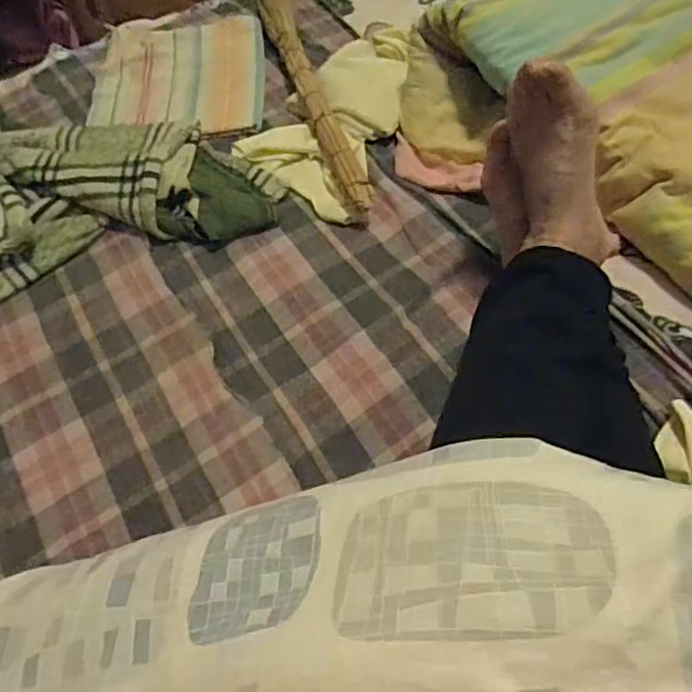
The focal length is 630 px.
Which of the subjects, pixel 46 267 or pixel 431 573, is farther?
pixel 46 267

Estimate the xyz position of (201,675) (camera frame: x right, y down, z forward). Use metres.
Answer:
(-0.088, 0.200, 0.384)

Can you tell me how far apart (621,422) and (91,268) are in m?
0.610

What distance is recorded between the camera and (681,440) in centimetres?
57.0

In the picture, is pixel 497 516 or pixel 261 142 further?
pixel 261 142

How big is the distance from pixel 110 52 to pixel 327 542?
2.889 ft

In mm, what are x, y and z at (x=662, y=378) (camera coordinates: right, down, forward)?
(312, 32, 620)

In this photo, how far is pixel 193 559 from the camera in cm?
44.9

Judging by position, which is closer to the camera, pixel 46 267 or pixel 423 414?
pixel 423 414

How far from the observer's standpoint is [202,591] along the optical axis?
0.428 m

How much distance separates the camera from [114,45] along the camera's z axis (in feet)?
3.219

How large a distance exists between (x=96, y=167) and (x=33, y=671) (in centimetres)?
57.0

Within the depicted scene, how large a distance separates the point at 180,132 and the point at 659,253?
1.998ft

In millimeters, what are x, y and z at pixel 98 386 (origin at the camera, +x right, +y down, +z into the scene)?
(-266, 43, 677)

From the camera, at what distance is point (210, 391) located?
0.657m

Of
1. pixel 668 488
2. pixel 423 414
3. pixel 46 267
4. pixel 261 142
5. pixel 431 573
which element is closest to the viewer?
pixel 431 573

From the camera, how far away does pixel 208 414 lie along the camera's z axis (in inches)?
25.24

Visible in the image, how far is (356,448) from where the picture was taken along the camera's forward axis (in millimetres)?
603

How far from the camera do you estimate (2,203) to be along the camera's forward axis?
30.97 inches

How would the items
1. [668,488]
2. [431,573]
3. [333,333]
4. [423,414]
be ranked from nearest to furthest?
[431,573] → [668,488] → [423,414] → [333,333]

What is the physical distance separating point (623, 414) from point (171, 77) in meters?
0.787

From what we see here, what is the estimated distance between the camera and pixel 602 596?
1.132 feet

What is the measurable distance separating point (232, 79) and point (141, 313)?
41.8 centimetres
